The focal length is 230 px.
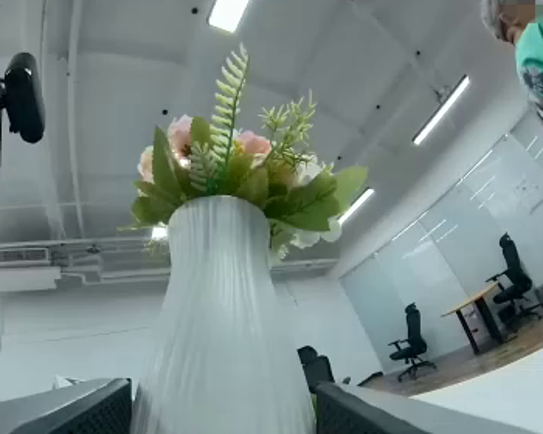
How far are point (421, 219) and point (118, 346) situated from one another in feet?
18.007

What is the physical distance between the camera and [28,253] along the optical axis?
188.7cm

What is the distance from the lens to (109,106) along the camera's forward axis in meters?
2.038

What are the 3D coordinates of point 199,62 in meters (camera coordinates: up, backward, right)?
(1.624, -2.231, -0.656)

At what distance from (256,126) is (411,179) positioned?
124.48 inches

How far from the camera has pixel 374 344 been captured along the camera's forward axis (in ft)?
15.055

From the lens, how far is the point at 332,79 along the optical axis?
3.122 m

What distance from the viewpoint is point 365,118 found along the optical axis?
152.46 inches

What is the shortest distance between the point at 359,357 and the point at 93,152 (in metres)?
5.731

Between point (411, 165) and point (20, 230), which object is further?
point (411, 165)

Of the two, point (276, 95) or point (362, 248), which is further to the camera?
point (362, 248)

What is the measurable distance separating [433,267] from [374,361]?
229.7 centimetres

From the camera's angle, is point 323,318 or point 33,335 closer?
point 33,335

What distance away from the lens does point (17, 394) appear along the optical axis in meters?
1.246

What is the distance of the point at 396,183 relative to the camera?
15.407 ft

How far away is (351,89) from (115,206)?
3740 mm

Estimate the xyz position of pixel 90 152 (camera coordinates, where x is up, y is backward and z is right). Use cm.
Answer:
(84.8, -222.3, -199.9)

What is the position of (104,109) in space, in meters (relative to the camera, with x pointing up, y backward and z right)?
(1.220, -2.032, -1.639)

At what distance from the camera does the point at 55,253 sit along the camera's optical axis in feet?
7.502

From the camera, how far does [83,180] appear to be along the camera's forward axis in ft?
7.753

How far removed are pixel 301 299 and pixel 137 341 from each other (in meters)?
3.350
